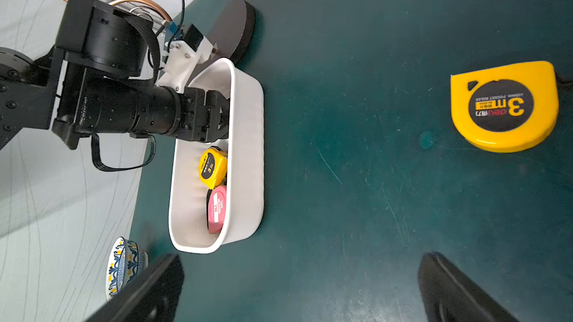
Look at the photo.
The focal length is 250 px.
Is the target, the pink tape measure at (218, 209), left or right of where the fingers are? left
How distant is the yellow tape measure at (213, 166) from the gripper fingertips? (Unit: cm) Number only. 33.6
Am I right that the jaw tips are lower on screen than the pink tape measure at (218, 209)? yes
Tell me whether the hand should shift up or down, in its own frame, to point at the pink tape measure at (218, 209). down
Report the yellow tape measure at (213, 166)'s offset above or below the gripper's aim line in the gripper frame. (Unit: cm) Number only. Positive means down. 14.7
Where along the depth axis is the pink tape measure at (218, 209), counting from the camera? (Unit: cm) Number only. 38.0
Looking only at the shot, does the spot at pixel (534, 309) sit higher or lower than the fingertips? lower
